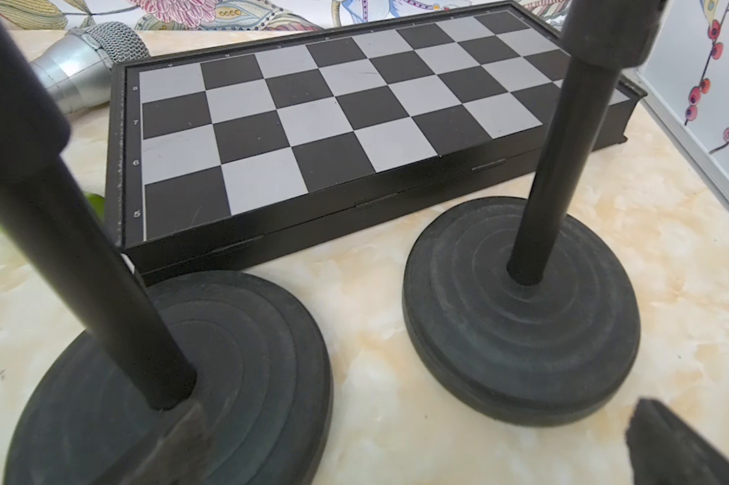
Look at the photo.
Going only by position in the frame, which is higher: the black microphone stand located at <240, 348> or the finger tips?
The black microphone stand located at <240, 348> is higher in the frame.

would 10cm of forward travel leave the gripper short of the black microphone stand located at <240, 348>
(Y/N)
N

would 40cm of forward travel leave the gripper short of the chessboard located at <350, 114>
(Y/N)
N

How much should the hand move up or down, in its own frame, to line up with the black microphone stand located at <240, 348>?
Shift 4.8cm down.

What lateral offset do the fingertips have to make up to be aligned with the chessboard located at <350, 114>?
4.5cm to the left, more or less.

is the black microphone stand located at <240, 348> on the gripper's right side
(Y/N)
N

